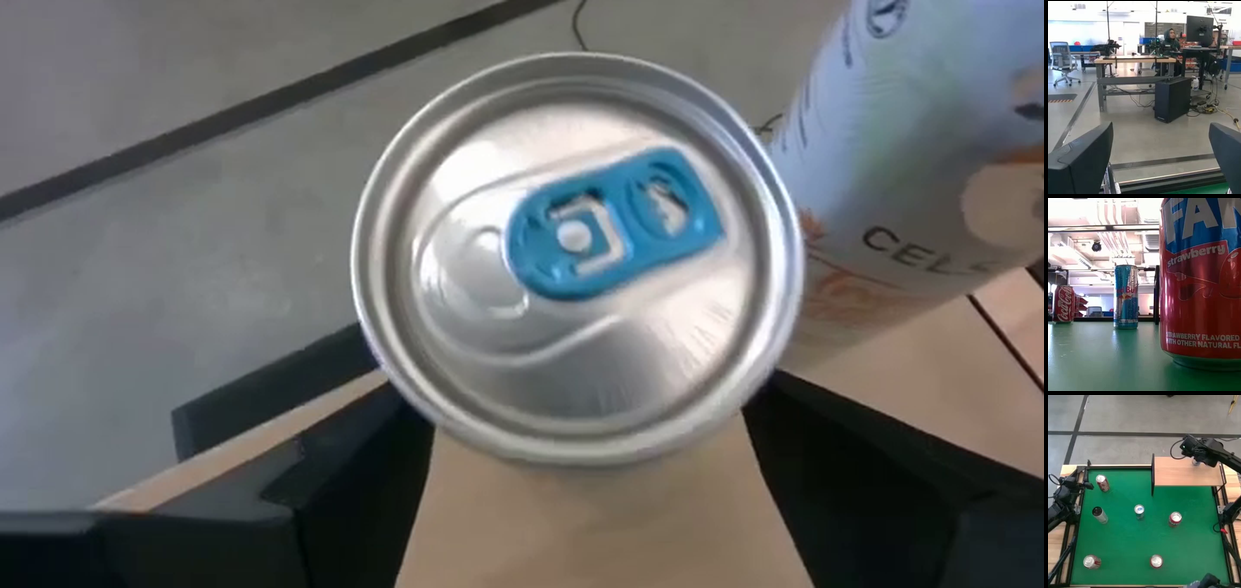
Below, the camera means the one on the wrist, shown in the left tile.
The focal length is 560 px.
Q1. What lateral offset separates the white can near 945,138 from the gripper's fingertips?
[A] left by 46 mm
[B] right by 46 mm
A1. [B] right by 46 mm

Q2. In the hand cam, gripper up or down to aim squarely at the white can near 945,138?
[A] down
[B] up
A2. [B] up

